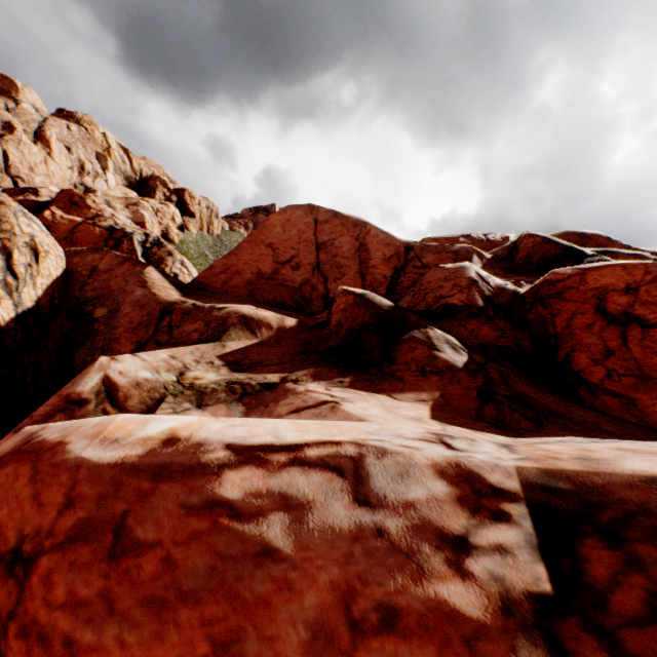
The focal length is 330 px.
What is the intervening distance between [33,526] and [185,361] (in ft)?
24.6

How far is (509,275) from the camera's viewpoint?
19.8 m

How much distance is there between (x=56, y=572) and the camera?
2988 millimetres

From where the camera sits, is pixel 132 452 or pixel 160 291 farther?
pixel 160 291

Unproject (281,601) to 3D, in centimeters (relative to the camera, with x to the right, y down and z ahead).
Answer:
(-39, 226, 272)

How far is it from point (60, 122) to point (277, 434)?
44.8 m

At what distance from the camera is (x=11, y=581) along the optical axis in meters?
3.13

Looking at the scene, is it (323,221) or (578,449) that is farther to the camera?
(323,221)

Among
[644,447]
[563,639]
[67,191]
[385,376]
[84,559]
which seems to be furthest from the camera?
[67,191]

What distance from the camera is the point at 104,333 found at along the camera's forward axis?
16578mm

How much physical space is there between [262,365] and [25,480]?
325 inches

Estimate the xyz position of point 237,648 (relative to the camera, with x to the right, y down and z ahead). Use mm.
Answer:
(-735, 2586, 2656)

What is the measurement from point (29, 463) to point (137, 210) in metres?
42.2

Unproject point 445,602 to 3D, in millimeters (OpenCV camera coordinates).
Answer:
(960, 2254, 2707)

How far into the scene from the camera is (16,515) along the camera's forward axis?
333 centimetres

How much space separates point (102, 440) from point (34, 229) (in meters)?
19.4

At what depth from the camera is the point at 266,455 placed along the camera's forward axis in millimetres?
3689

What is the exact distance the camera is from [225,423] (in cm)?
464

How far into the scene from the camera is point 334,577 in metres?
2.74

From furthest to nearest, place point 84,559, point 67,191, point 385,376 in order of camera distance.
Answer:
point 67,191 → point 385,376 → point 84,559

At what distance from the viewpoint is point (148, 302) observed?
51.5 ft

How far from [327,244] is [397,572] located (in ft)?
80.1

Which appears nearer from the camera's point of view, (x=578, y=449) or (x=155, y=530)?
(x=155, y=530)
